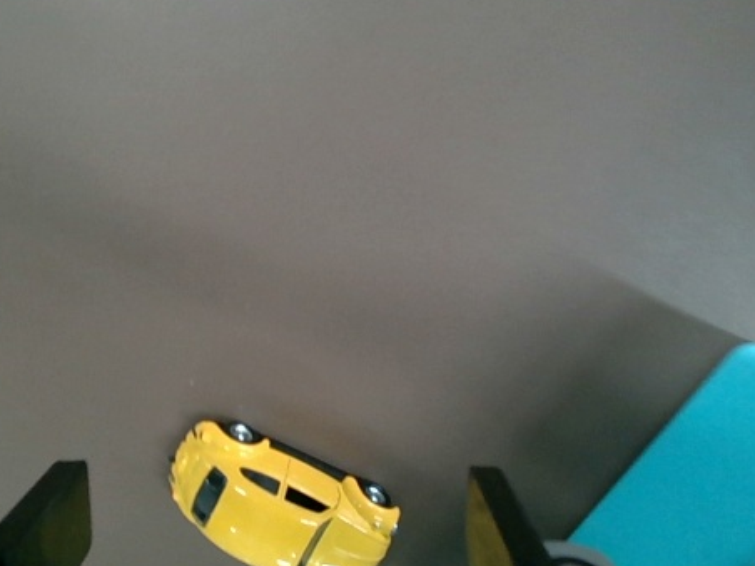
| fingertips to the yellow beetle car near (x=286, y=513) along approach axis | 10.3 cm. |
